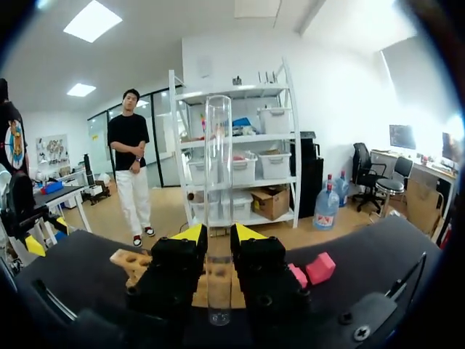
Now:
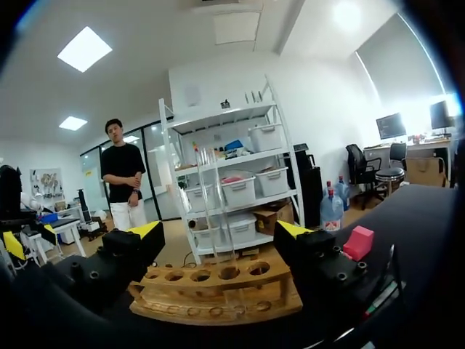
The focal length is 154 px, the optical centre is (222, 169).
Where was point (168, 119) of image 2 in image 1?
[177, 88]
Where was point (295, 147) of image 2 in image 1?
[302, 133]
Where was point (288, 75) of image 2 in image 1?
[307, 60]
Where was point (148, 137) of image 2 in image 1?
[157, 102]
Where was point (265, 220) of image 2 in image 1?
[261, 202]
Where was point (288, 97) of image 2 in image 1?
[303, 82]
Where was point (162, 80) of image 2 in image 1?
[175, 49]
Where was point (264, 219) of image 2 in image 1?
[260, 201]
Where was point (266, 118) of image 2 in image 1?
[277, 99]
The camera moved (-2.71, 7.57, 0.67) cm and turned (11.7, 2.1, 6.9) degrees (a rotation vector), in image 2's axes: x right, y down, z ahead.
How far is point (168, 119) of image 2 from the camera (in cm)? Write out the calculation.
Same point in image 1: (177, 88)
Lens distortion: too large to triangulate
Depth by eye ~ 298.4 cm
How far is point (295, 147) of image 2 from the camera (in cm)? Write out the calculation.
Same point in image 1: (302, 133)
Lens distortion: too large to triangulate
Depth by eye ~ 168.6 cm
